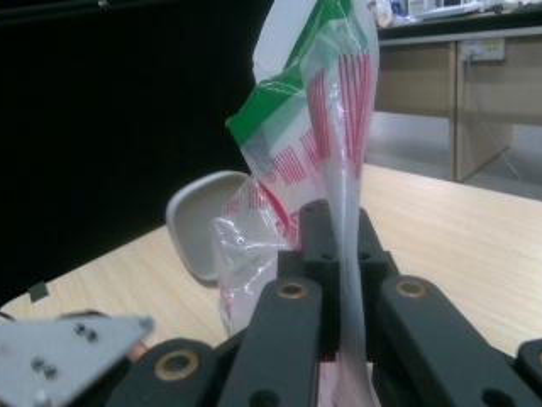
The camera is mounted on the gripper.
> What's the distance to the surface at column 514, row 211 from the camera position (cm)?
~44.9 centimetres
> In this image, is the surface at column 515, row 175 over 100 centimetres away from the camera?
Yep
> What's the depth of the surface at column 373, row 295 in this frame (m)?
~0.080 metres
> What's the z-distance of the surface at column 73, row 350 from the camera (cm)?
~17.1 centimetres
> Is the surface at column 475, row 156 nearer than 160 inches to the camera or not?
Yep
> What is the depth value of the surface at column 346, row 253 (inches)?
~3.3 inches
